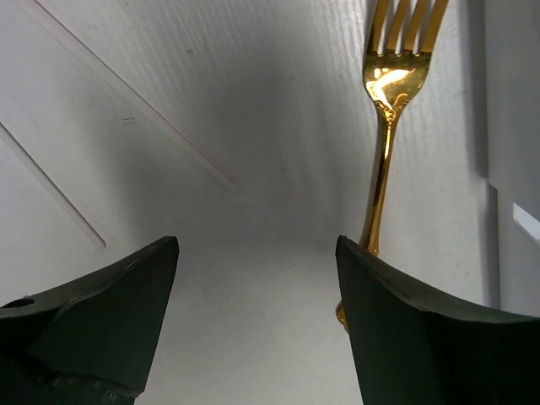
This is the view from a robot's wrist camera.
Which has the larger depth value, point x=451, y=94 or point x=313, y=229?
Point x=313, y=229
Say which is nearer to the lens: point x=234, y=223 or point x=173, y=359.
Point x=234, y=223
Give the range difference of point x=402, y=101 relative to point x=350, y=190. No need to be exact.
-1 in
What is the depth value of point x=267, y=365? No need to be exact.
9 in
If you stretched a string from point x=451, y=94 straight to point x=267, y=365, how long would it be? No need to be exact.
8 in
